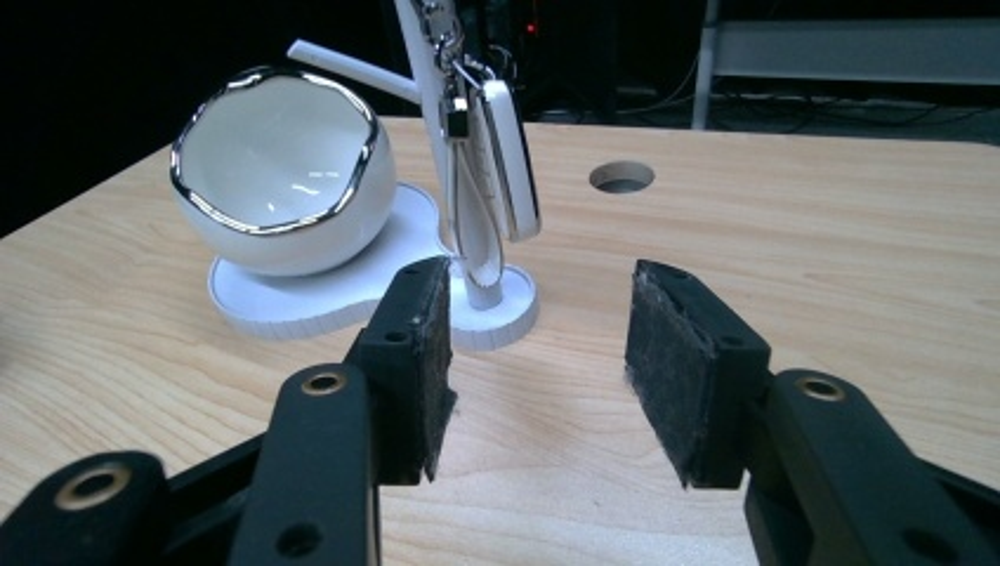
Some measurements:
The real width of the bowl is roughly 0.13m.
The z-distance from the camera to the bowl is 0.36m.
